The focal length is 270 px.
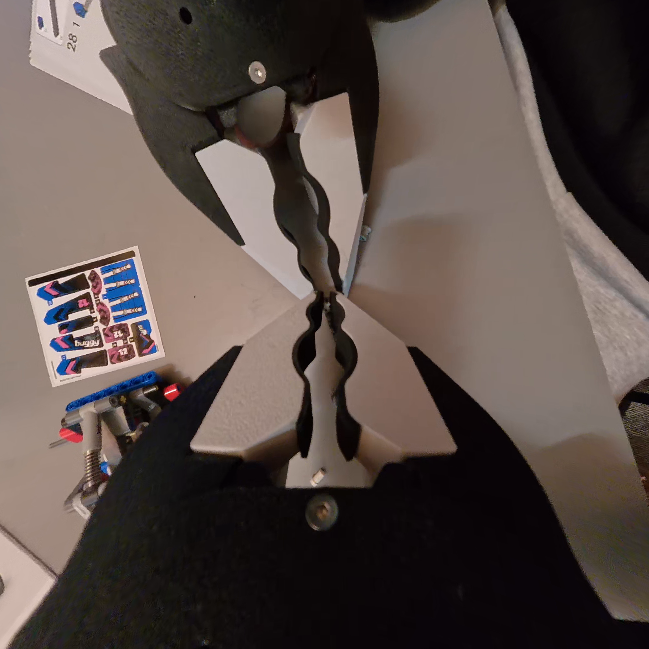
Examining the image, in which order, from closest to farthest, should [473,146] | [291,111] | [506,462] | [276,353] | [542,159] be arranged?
1. [506,462]
2. [276,353]
3. [291,111]
4. [473,146]
5. [542,159]

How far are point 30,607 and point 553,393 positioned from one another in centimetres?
38.3

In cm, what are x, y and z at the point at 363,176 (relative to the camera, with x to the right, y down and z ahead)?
(1.9, -7.0, 12.9)

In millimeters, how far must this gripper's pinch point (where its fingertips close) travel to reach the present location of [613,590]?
258

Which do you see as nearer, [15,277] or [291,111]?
[291,111]

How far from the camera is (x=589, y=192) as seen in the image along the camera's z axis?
0.672 ft

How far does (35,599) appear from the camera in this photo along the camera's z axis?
0.619 feet

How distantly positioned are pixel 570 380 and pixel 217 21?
0.812 feet

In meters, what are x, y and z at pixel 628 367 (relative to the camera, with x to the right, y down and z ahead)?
(0.271, 0.039, 0.243)

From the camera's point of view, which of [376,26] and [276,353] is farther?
[376,26]

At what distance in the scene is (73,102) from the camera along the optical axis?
0.627 ft

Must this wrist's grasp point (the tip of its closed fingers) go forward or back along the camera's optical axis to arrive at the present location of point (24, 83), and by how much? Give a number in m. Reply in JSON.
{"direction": "forward", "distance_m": 0.040}

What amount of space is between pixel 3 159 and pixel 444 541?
0.328 metres

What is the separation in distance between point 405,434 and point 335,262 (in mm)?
108

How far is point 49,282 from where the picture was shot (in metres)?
0.192

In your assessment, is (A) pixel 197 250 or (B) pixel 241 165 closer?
(B) pixel 241 165

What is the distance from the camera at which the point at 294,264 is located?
0.470ft

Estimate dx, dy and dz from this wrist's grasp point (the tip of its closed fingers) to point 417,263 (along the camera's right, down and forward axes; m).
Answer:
(0.061, -0.026, 0.027)

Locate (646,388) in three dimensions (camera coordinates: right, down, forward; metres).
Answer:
(0.960, 0.192, 0.811)

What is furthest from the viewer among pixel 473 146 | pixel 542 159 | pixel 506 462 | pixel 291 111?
pixel 542 159

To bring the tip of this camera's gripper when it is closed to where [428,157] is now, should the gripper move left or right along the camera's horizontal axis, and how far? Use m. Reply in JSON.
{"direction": "right", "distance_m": 0.069}

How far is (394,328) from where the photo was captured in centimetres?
18.0

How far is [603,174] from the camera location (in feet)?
0.637

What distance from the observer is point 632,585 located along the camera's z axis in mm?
171

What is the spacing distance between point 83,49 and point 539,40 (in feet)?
1.050

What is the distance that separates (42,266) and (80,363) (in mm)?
74

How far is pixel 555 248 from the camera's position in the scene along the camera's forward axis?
0.175 metres
